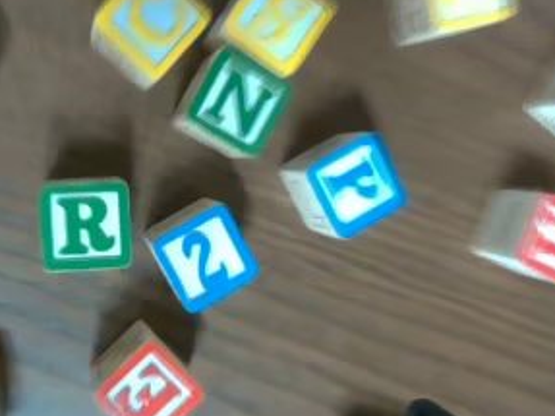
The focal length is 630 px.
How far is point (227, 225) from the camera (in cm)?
22.3
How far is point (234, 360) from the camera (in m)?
0.260
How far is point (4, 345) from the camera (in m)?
0.243
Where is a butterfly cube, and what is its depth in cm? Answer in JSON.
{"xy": [149, 391], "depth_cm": 22.4}
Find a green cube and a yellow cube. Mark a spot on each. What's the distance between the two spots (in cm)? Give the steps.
Green cube: at (86, 204), depth ≈ 21.4 cm
Yellow cube: at (273, 22), depth ≈ 22.0 cm
Gap across the image ≈ 9.1 cm
Depth gap = 22.0 − 21.4 = 0.6 cm
Total distance = √(gap across the image² + depth gap²) = √(9.1² + 0.6²) = 9.1 cm
